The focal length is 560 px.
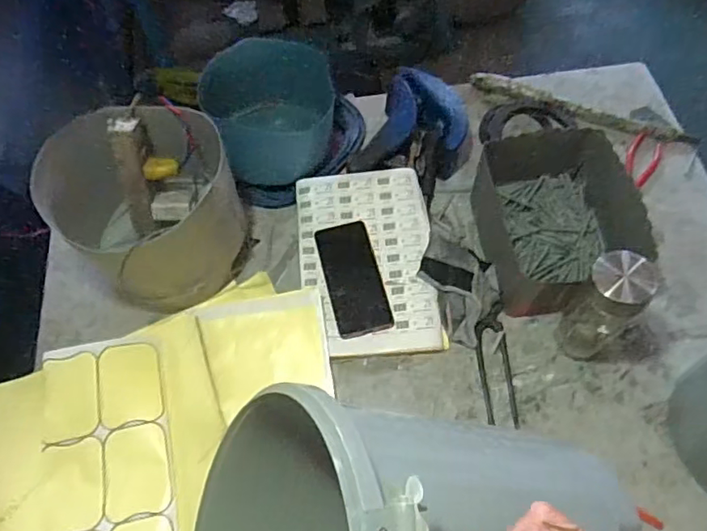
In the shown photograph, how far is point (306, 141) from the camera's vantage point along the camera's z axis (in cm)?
92.6

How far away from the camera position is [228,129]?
3.139 ft

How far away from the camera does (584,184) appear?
2.810 feet

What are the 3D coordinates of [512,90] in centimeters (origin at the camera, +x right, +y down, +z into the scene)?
(28.5, -31.4, 100.1)

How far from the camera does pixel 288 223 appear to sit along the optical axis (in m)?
0.890

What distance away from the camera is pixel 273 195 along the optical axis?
2.972 feet

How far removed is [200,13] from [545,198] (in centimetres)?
171.4

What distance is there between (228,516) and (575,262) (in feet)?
2.003

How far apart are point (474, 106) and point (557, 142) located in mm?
228

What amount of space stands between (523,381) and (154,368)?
49.2 cm

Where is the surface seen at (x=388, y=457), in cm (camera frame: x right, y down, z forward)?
(2.9, 16.1, 46.7)

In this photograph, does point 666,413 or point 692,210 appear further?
point 692,210

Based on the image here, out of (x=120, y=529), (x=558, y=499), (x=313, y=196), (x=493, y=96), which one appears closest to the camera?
(x=558, y=499)

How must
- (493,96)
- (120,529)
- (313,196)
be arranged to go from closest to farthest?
1. (120,529)
2. (313,196)
3. (493,96)

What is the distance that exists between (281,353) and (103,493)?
0.265m

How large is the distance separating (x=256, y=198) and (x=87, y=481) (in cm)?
46.5

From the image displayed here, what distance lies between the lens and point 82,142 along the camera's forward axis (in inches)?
29.23

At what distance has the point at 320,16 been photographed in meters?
1.889

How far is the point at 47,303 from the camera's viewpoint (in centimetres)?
82.6

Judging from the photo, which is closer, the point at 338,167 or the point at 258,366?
the point at 258,366

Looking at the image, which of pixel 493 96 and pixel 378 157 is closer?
pixel 378 157

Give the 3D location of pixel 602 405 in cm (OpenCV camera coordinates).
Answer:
(33.2, 18.6, 74.5)

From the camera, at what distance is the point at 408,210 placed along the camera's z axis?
83.8cm
